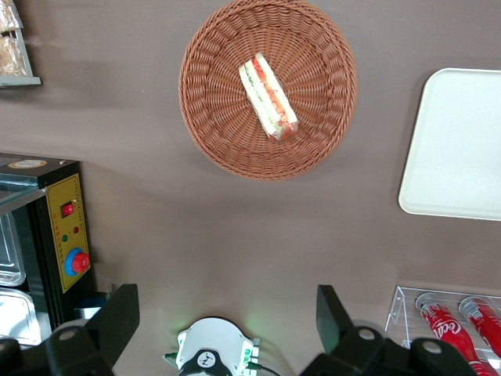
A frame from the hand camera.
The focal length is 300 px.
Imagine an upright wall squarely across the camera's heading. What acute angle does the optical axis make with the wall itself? 20°.
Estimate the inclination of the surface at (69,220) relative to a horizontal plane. 89°.
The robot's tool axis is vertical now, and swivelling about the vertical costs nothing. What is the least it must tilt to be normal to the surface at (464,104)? 0°.
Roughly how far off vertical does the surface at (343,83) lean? 26°.
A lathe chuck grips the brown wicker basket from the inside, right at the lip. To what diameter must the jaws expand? 27cm.
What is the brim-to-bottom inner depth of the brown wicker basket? 5cm.
